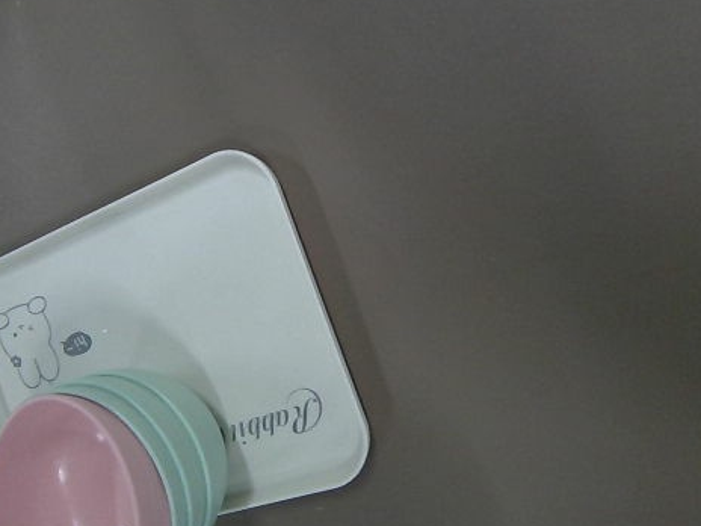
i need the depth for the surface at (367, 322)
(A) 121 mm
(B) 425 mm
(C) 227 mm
B
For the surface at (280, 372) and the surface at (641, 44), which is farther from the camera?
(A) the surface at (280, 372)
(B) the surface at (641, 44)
A
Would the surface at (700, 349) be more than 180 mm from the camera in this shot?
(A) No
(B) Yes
B
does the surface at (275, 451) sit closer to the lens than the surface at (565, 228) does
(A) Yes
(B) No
B
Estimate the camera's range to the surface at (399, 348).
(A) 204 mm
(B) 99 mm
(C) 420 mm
C
